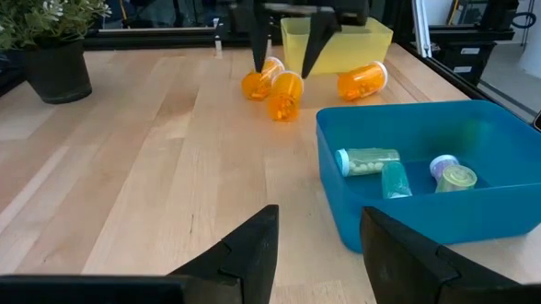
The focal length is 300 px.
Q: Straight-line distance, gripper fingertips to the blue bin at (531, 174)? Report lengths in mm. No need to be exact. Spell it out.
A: Two hundred forty millimetres.
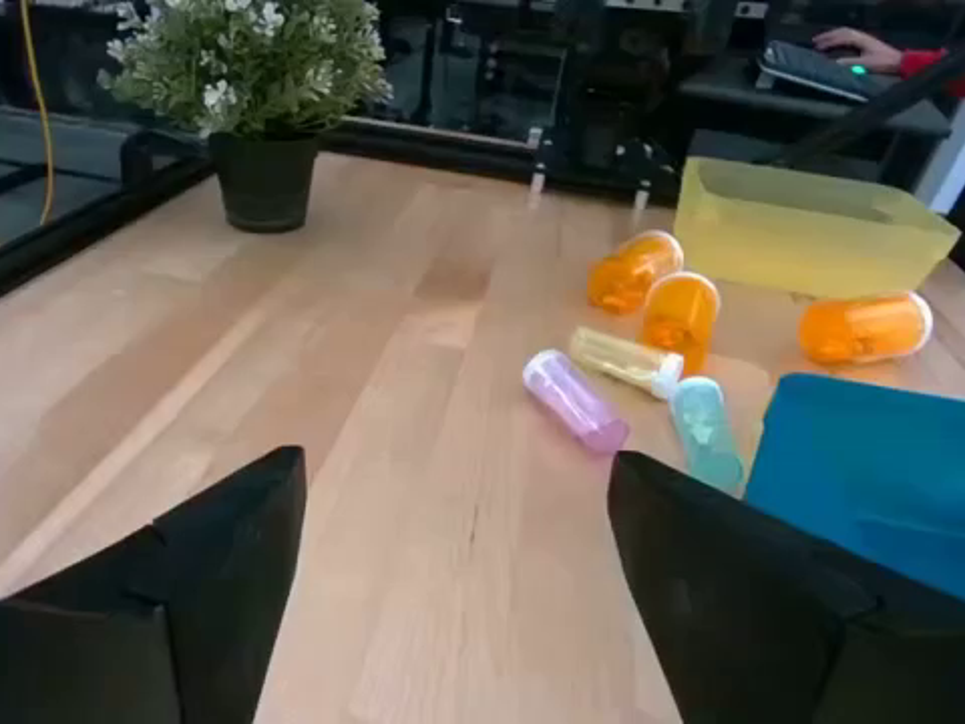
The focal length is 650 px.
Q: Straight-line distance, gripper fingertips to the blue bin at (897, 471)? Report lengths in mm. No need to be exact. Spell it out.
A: Two hundred eighty-five millimetres.
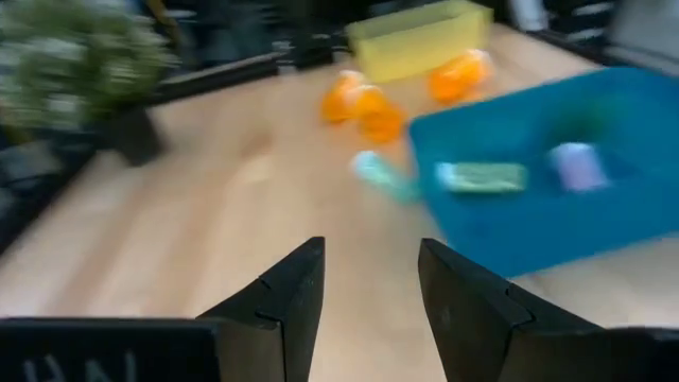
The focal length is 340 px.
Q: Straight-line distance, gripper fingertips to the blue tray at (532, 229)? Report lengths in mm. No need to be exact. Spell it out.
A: One hundred twenty-two millimetres.
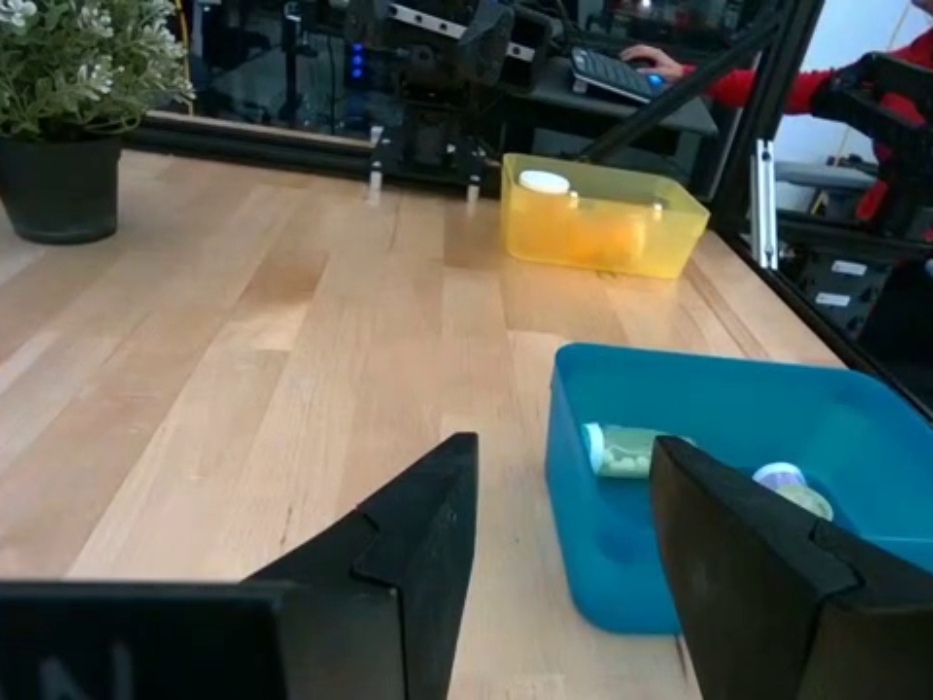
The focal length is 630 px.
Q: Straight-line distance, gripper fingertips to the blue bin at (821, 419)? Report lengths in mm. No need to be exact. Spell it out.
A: Two hundred ninety-nine millimetres.
